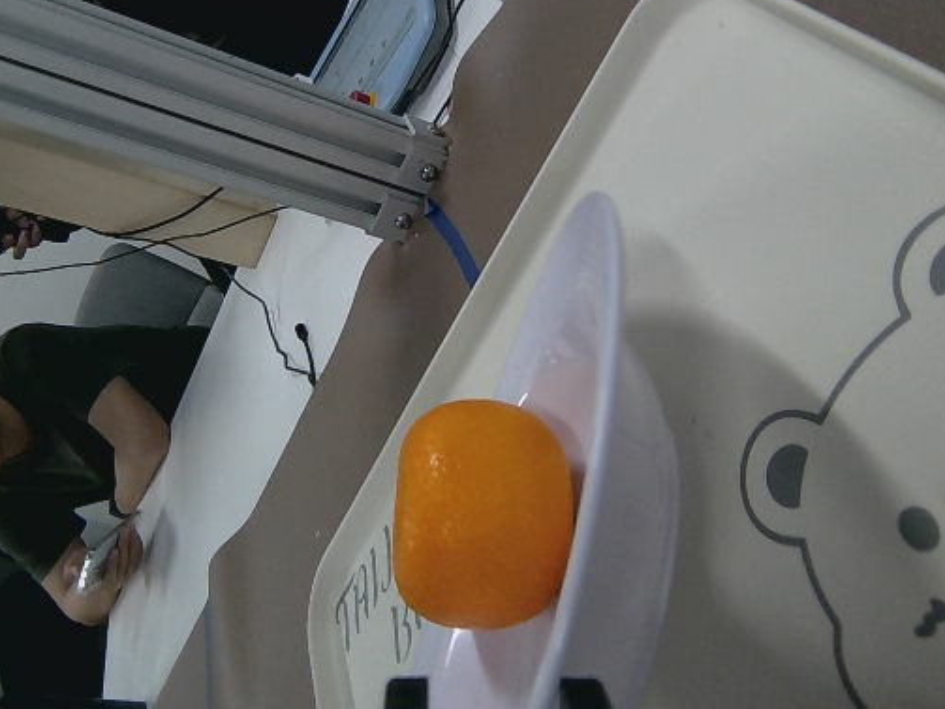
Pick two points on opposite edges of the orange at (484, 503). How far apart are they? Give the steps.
Actual size ≈ 6.8 cm
Edge pixels: (484, 399), (484, 627)
Apparent size = 627 - 399 = 228 px
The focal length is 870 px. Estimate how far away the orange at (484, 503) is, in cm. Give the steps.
Depth = focal length · actual size / apparent size = 870 · 6.8 / 228 = 25.9 cm
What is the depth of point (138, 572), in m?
1.373
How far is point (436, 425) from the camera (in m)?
0.275
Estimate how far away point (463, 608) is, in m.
0.253
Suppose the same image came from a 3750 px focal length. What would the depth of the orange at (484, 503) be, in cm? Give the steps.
Depth = focal length · actual size / apparent size = 3750 · 6.8 / 228 = 111.8 cm
